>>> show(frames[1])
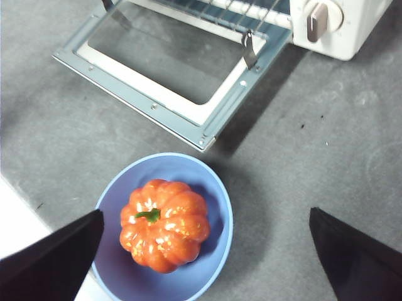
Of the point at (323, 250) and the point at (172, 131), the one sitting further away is the point at (172, 131).
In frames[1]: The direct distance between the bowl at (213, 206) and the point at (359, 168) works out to 14 cm.
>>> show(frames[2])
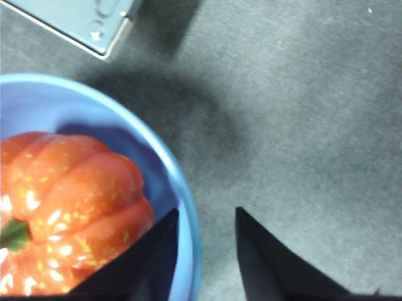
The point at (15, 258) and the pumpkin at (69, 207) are 3 cm apart.
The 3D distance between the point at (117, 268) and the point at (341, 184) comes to 12 cm.
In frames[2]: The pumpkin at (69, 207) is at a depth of 10 cm.
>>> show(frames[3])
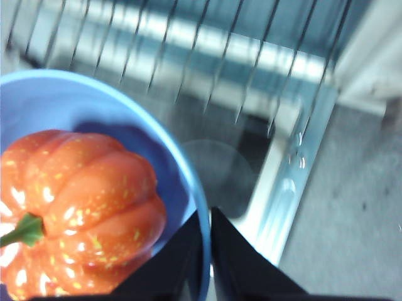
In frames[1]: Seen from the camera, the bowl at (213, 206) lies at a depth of 29 cm.
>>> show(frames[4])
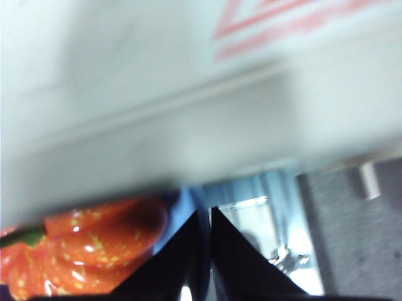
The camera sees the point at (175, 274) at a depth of 7 cm.
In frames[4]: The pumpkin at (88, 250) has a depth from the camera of 11 cm.
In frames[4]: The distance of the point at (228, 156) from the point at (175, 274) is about 8 cm.
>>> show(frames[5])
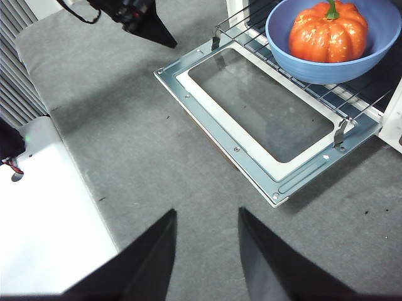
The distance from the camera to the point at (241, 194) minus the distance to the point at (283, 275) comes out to 29 cm.
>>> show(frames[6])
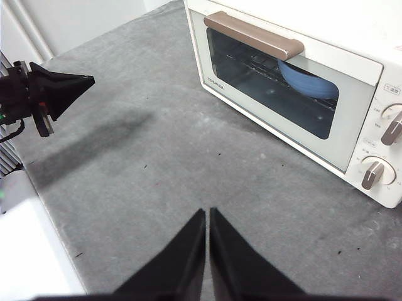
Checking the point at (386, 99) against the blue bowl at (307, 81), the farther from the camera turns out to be the blue bowl at (307, 81).
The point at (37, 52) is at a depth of 120 cm.
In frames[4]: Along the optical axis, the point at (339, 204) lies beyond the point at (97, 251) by 11 cm.
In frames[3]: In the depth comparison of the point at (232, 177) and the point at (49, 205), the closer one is the point at (49, 205).
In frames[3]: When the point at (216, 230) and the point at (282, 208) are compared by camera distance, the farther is the point at (282, 208).
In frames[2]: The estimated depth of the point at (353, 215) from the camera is 15 cm.
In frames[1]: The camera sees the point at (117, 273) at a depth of 26 cm.
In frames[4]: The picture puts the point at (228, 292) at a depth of 8 cm.
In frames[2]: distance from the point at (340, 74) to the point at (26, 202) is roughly 15 cm
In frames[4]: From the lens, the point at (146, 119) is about 15 cm away.
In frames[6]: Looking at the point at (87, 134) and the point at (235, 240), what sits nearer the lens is the point at (235, 240).
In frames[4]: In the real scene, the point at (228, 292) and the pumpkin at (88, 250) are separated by 6 cm, point to point.
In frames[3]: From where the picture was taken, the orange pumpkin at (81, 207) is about 10 cm away.
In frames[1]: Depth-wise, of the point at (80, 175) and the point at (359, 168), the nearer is the point at (359, 168).
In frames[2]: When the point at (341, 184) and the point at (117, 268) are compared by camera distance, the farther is the point at (341, 184).
